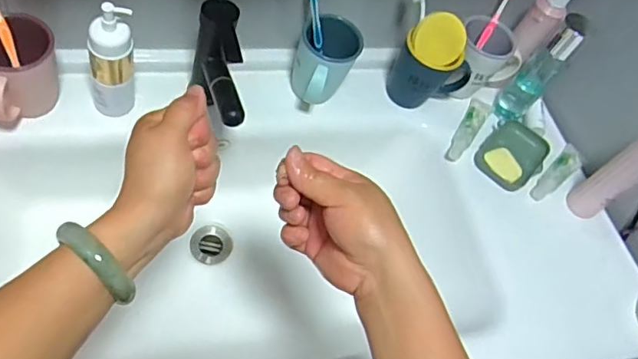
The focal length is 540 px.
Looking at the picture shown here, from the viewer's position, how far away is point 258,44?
836 millimetres

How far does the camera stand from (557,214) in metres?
0.81

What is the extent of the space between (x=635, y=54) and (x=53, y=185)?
32.95 inches

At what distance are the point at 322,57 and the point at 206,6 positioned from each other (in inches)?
7.25

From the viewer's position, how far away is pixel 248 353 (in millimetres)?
706

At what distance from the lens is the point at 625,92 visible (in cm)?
83.8

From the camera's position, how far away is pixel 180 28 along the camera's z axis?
30.65 inches

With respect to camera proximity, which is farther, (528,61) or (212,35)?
(528,61)

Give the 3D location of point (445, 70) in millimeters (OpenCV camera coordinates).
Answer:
(178, -154, 774)

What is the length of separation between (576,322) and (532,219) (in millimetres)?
146

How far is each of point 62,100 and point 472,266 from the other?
58.9 centimetres

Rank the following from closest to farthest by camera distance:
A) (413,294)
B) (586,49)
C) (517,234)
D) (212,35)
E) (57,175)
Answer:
1. (413,294)
2. (212,35)
3. (57,175)
4. (517,234)
5. (586,49)

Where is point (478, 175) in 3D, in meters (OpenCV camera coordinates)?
(0.232, -0.007, 0.811)

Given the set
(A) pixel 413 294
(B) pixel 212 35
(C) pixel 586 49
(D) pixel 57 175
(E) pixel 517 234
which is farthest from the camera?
(C) pixel 586 49

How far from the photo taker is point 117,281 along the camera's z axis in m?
0.37

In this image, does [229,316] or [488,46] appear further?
[488,46]

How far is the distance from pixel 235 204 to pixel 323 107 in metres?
0.20

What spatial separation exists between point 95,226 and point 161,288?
0.39 meters

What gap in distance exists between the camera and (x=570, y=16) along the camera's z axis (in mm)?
754

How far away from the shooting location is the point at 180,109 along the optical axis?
401 millimetres

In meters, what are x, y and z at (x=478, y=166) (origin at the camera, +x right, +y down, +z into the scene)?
(0.234, -0.021, 0.816)

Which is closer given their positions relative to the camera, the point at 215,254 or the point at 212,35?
the point at 212,35

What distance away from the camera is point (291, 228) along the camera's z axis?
429 mm
